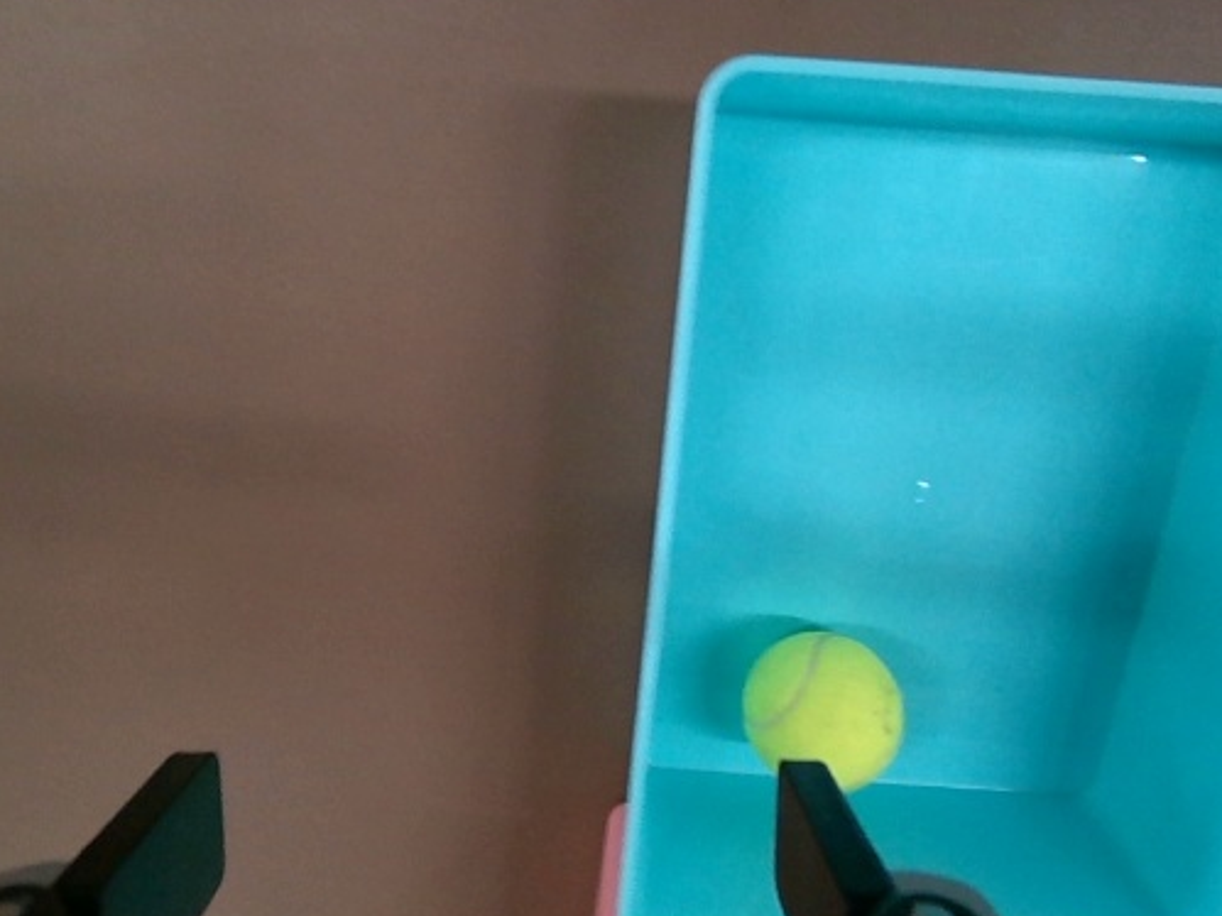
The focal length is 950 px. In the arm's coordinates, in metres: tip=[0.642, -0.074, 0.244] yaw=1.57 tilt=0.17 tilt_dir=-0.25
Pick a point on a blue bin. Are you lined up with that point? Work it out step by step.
Blue bin: at (672, 461)
Spot straight below the gripper: (562, 415)
Error right in the picture ≈ 0.039 m
Error up in the picture ≈ 0.011 m (measured parallel to the ground, though from here the point appears below the landing spot)
Picture right, in the arm's axes = (cos(yaw), sin(yaw)) = (cos(1.57), sin(1.57)) = (0.001, 1.000)
Picture up, in the arm's axes = (-sin(yaw), cos(yaw)) = (-1.000, 0.001)
Move = error right · picture right + error up · picture up = 0.039 · (0.001, 1.000) + 0.011 · (-1.000, 0.001) = (-0.011, 0.039) m
New position = tip + move = (0.642, -0.074) + (-0.011, 0.039) = (0.631, -0.035) m
Length of the move = √((-0.011)² + 0.039²) = 0.041 m
Lined up (within 0.02 m)? 0.041 ≥ 0.02, so no
